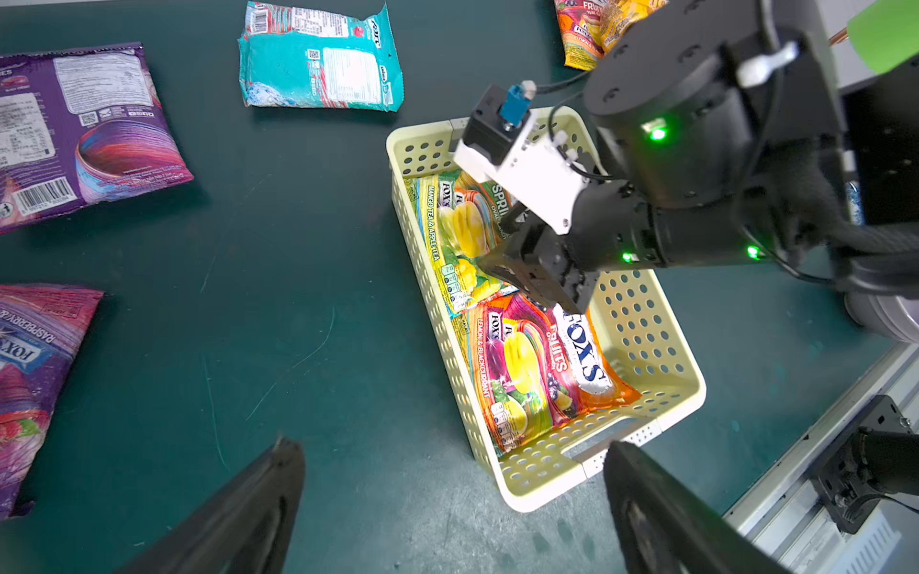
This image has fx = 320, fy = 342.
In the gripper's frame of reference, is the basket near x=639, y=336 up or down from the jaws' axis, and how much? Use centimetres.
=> 10.9 down
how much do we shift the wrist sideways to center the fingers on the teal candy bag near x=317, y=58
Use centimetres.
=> 14.8 to the left
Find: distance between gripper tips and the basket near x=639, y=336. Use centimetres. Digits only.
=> 29.9
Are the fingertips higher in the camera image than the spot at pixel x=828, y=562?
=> yes
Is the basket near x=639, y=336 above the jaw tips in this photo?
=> yes
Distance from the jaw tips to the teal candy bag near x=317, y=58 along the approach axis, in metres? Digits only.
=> 0.348
